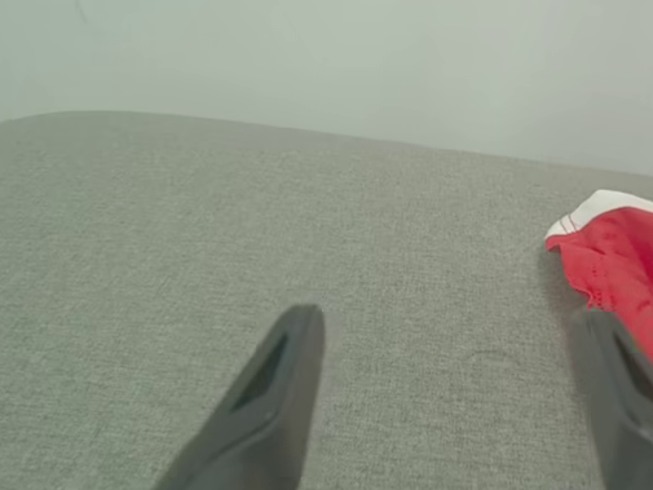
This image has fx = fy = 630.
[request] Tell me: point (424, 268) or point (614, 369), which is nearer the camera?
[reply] point (614, 369)
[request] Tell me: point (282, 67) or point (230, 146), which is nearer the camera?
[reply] point (230, 146)
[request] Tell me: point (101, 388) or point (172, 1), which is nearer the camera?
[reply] point (101, 388)
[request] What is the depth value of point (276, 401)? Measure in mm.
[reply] 85 mm
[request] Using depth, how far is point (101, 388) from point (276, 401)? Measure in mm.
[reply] 176 mm
